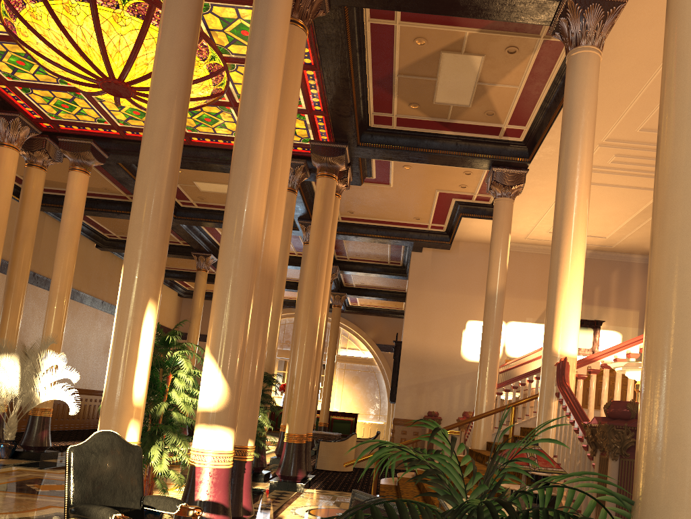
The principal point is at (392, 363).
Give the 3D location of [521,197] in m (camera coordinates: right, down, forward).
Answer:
(2.77, -3.60, 12.71)

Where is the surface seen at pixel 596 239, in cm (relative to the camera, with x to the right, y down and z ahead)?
(517, -317, 1496)

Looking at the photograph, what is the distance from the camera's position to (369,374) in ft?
88.3

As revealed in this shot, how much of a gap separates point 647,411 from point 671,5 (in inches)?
50.9

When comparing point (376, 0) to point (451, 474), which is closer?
point (451, 474)

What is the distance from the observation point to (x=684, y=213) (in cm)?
170

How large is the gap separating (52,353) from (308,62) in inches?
268

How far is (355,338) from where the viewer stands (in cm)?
2706

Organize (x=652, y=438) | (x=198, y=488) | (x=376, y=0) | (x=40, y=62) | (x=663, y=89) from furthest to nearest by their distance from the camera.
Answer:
(x=40, y=62), (x=376, y=0), (x=198, y=488), (x=663, y=89), (x=652, y=438)

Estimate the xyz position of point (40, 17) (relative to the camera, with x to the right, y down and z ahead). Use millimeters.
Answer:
(-4460, -4326, 7340)

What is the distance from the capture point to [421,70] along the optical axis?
8.25 metres

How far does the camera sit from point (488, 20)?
711 centimetres

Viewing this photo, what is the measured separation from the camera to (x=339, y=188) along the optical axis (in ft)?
36.1

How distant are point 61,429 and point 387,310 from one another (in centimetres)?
1373

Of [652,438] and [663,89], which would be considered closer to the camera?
[652,438]

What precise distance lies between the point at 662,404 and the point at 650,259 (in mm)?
464

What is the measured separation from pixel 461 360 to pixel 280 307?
647cm

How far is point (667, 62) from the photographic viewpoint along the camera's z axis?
185cm

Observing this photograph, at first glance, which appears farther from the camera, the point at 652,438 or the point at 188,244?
the point at 188,244

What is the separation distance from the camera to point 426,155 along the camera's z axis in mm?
10173

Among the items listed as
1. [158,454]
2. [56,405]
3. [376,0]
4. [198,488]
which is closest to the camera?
[198,488]

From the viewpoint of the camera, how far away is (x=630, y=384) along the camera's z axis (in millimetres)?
6001

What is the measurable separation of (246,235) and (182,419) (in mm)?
1924
